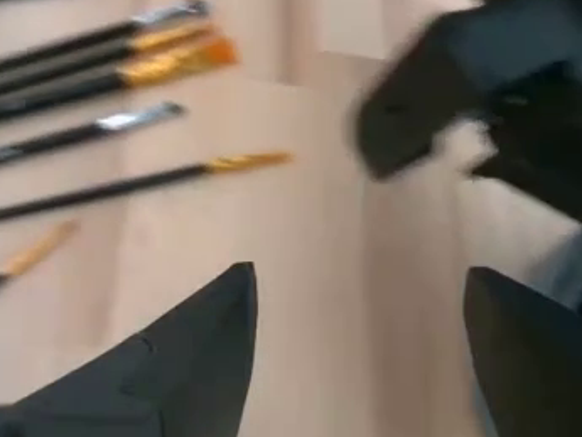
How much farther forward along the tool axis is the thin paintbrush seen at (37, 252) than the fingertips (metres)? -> Approximately 0.11 metres.
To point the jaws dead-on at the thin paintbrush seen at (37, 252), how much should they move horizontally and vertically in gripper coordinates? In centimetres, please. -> Left: 12 centimetres, down: 3 centimetres.
